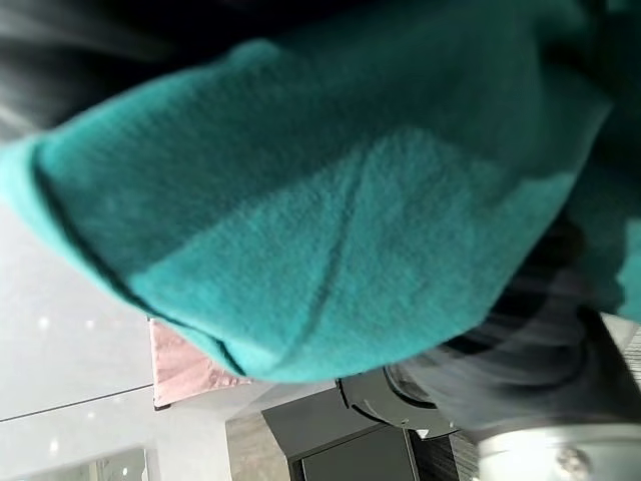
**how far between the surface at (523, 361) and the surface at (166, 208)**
102 mm.

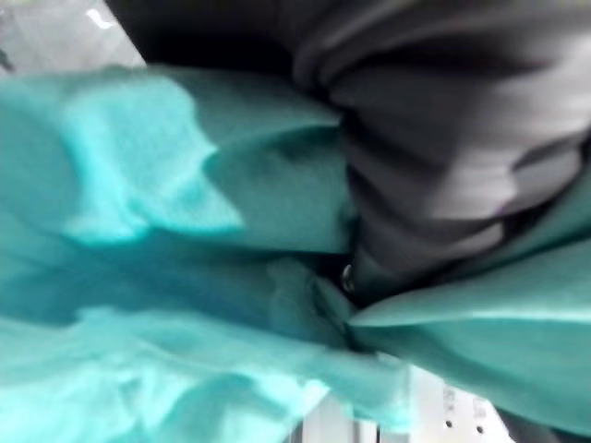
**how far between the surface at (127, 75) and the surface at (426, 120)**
79 mm.

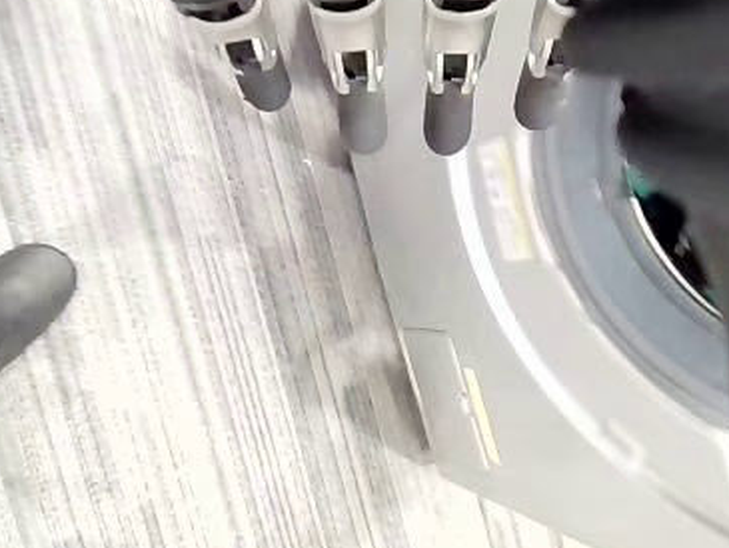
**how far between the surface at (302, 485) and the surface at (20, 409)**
233 mm.

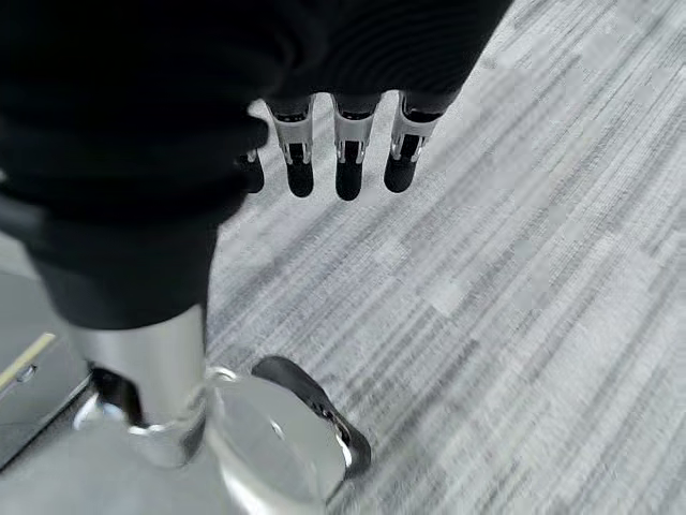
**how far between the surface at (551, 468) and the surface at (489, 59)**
689 mm.

